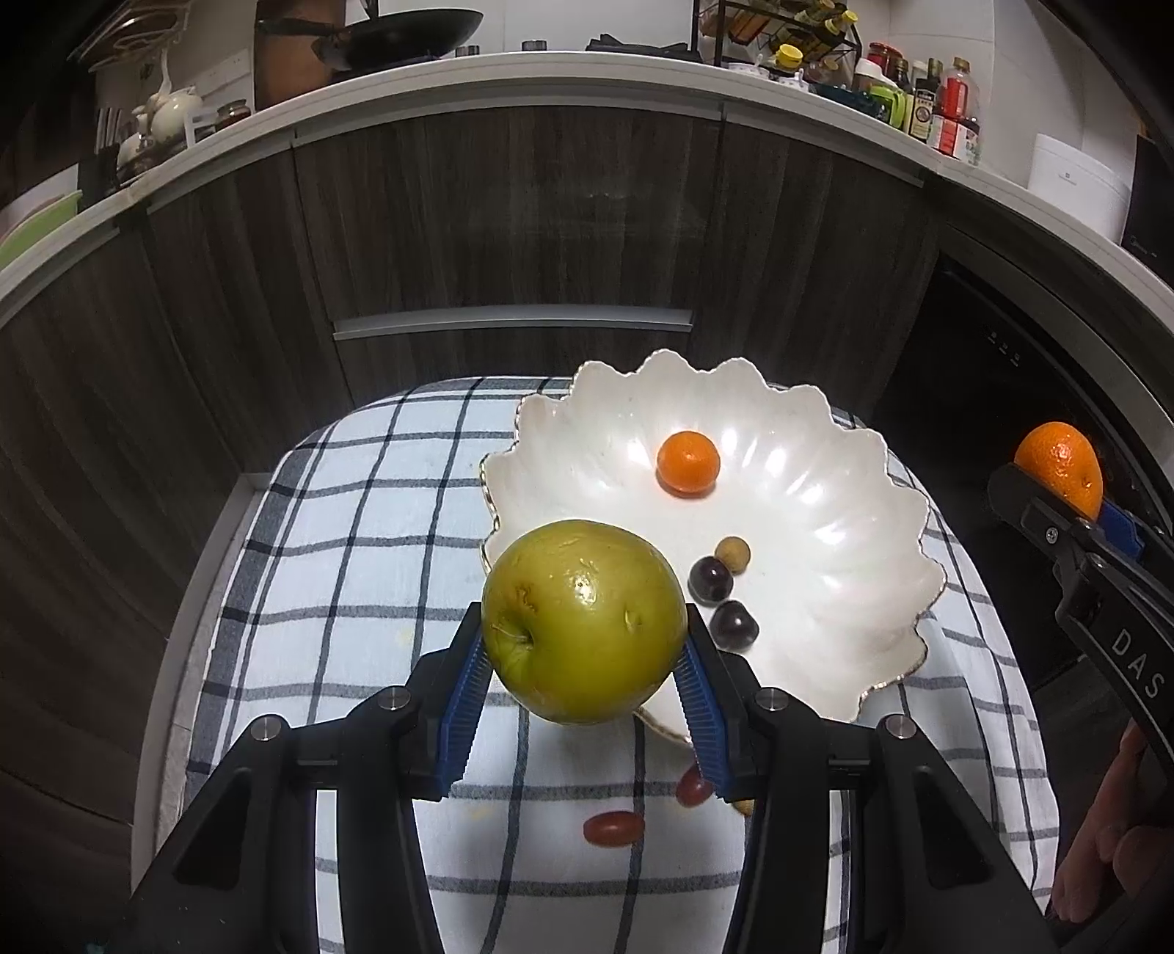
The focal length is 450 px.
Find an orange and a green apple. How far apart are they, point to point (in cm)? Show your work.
Orange: pixel (687, 459), depth ≈ 29.9 cm
Green apple: pixel (585, 624), depth ≈ 8.1 cm
Difference across the image ≈ 8.7 cm
Depth difference = 29.9 − 8.1 = 21.8 cm
Distance = √(difference across the image² + depth difference²) = √(8.7² + 21.8²) = 23.5 cm
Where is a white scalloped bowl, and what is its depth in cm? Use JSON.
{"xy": [837, 584], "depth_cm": 26.4}
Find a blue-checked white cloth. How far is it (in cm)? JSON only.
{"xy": [356, 574], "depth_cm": 26.8}
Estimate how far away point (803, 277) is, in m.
0.585
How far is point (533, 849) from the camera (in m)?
0.172
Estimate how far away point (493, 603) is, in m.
0.092
